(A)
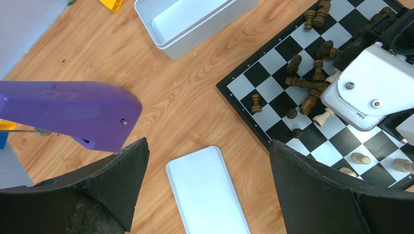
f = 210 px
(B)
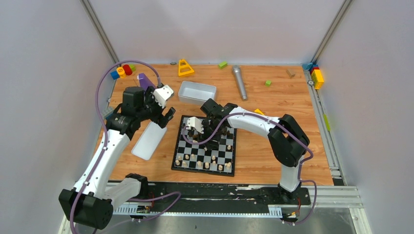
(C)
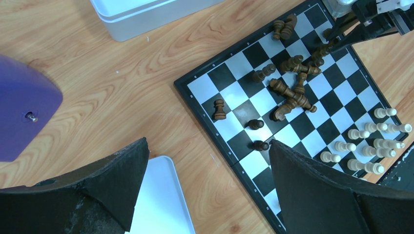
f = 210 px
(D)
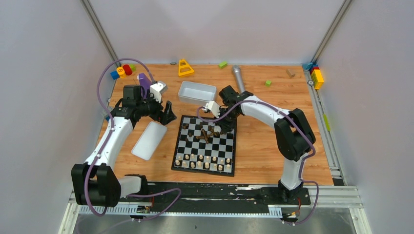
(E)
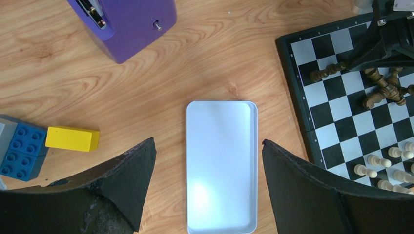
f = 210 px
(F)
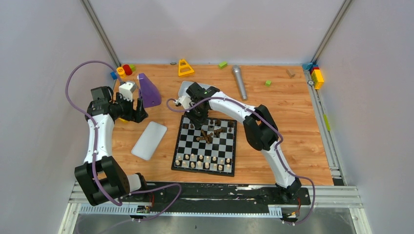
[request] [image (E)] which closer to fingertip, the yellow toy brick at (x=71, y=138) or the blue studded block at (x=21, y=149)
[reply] Of the yellow toy brick at (x=71, y=138) and the blue studded block at (x=21, y=149), the one with less distance to the fingertips is the yellow toy brick.
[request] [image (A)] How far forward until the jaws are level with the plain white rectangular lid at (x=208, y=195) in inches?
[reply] Looking down the gripper's axis, the fingertips are behind the plain white rectangular lid at (x=208, y=195) by 1.6 in.
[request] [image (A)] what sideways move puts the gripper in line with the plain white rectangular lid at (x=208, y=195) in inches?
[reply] Seen from the wrist camera, the plain white rectangular lid at (x=208, y=195) is offset from the fingertips by 0.1 in left.
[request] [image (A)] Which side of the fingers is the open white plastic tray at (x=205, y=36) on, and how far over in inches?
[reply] Lining my fingers up with the open white plastic tray at (x=205, y=36) takes a sideways move of 0.4 in left.
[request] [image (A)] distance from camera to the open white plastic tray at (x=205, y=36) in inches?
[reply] The range from the camera to the open white plastic tray at (x=205, y=36) is 14.4 in.
